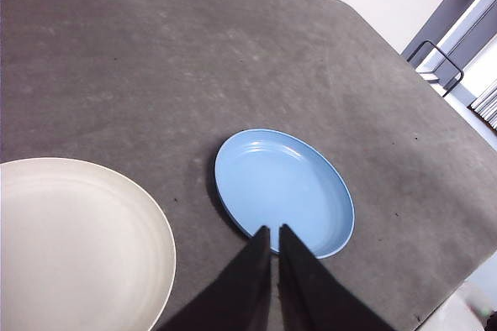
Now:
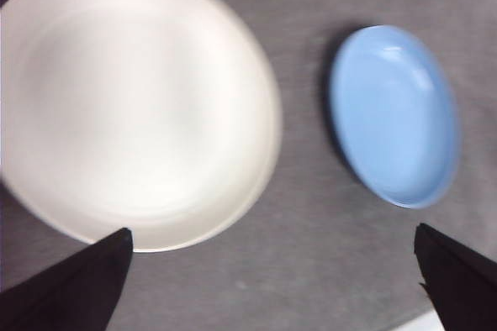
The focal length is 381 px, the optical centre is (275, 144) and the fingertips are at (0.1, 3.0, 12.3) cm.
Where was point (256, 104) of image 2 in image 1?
[152, 227]
